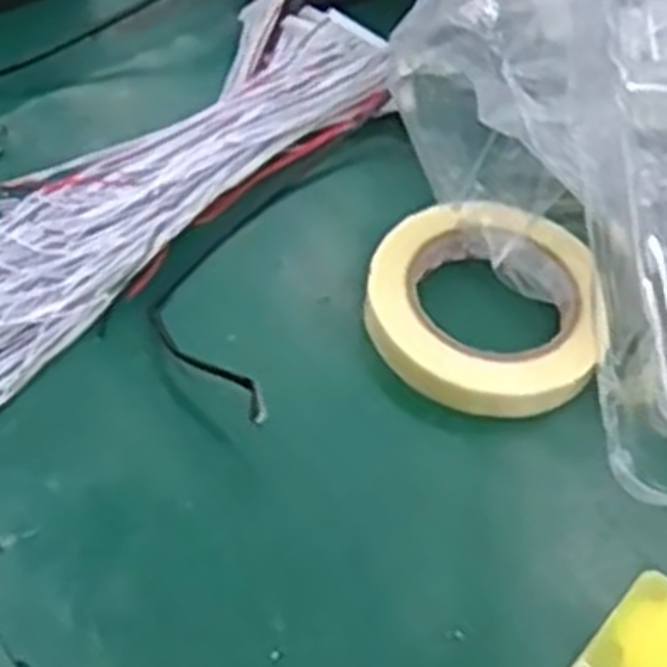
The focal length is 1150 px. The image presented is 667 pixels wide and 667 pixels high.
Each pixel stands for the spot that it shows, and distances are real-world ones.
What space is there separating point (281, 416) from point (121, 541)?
95mm

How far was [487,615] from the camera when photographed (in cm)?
47.8

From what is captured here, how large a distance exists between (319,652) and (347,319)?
0.17 meters

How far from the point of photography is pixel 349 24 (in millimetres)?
660

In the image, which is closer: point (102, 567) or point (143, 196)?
point (102, 567)

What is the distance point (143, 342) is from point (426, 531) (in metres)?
0.16

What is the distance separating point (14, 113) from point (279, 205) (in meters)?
0.16

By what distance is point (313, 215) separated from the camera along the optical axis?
1.999 feet

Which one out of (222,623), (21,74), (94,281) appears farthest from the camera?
(21,74)

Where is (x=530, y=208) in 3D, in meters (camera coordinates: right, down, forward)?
(0.094, -0.060, 0.555)

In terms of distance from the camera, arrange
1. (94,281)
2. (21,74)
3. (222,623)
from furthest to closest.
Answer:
(21,74), (94,281), (222,623)

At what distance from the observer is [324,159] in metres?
0.62

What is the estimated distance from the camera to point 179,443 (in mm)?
520

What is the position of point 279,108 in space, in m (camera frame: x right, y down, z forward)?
(-0.029, -0.123, 0.621)

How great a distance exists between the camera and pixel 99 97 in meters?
0.65

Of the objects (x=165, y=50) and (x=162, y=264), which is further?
(x=165, y=50)

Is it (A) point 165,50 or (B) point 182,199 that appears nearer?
(B) point 182,199

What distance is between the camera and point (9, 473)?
1.621ft

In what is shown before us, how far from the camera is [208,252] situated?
58.3cm

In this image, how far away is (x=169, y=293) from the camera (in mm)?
562

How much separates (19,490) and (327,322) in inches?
6.72

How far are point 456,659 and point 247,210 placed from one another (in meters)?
0.26

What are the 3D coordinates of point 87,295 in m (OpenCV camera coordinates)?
(-0.118, -0.018, 0.545)
